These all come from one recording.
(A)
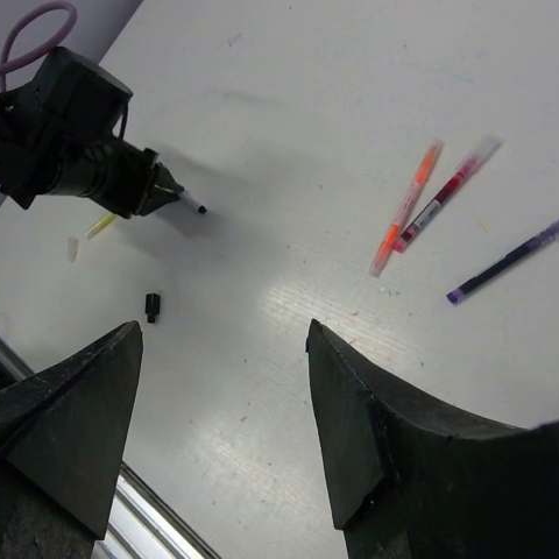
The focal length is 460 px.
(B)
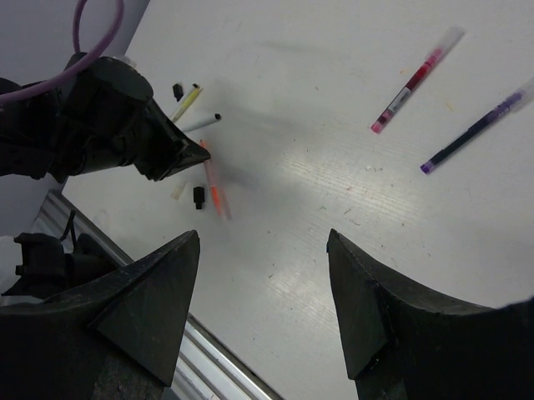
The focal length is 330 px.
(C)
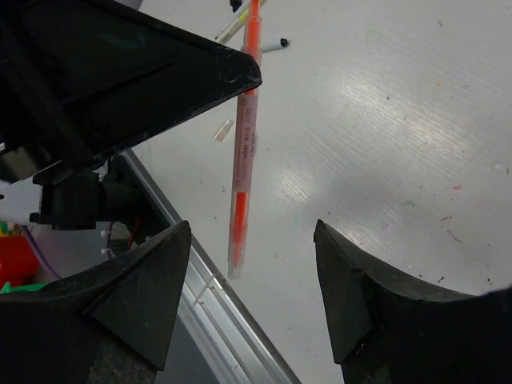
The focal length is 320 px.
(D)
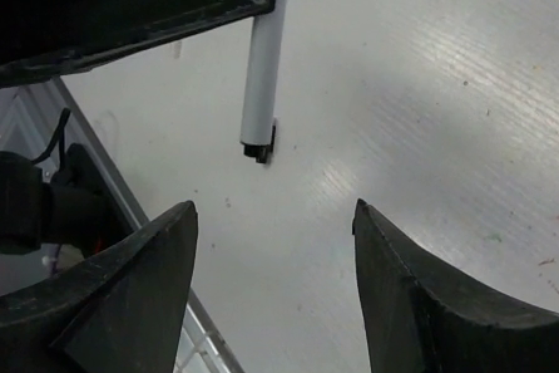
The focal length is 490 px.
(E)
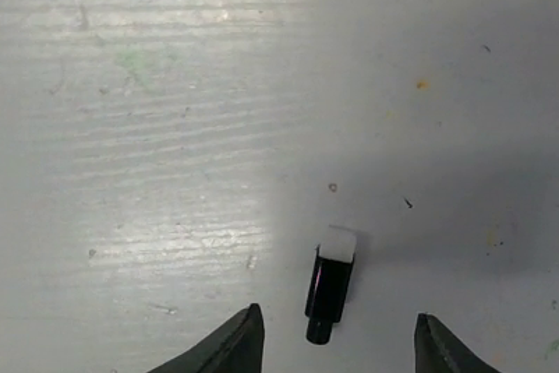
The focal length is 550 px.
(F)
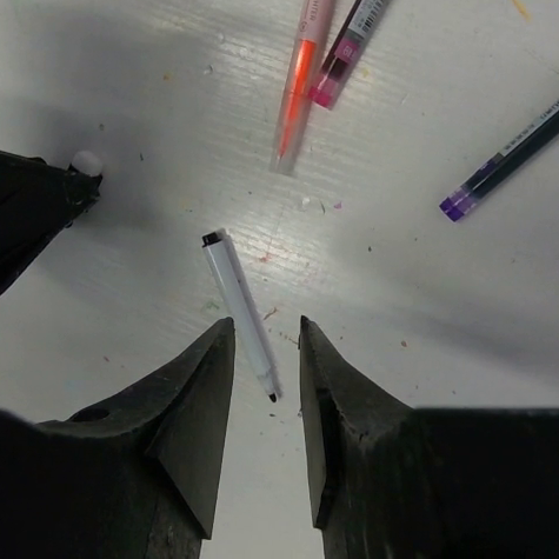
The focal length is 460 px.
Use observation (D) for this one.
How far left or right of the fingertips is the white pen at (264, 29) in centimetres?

Best guess: 0.3 cm left.

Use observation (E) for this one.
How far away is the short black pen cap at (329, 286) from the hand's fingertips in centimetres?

The fingertips are 3.7 cm from the short black pen cap at (329, 286).

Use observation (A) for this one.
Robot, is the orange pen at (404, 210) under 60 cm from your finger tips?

yes

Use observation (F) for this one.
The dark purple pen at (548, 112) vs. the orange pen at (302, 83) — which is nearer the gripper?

The closer one is the orange pen.

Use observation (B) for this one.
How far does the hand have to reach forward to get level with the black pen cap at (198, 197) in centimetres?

That'd be 23.5 cm.

